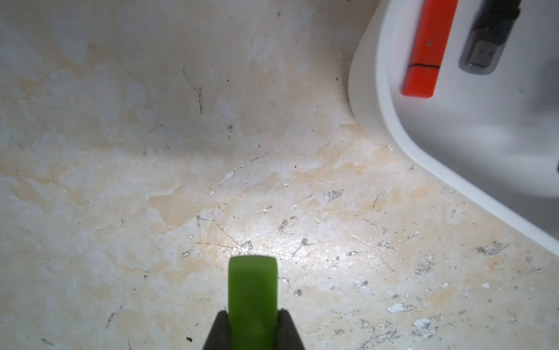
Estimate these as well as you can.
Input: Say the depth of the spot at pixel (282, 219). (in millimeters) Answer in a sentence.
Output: The range from the camera to the spot at pixel (282, 219) is 183 mm.
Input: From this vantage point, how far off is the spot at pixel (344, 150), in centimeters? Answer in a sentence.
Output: The spot at pixel (344, 150) is at a depth of 17.7 cm.
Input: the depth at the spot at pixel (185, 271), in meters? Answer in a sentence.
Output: The range from the camera to the spot at pixel (185, 271) is 0.186 m.
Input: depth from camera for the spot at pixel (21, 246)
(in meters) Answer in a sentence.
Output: The depth of the spot at pixel (21, 246) is 0.172 m.
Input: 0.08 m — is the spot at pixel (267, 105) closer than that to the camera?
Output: No
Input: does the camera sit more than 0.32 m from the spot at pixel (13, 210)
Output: No
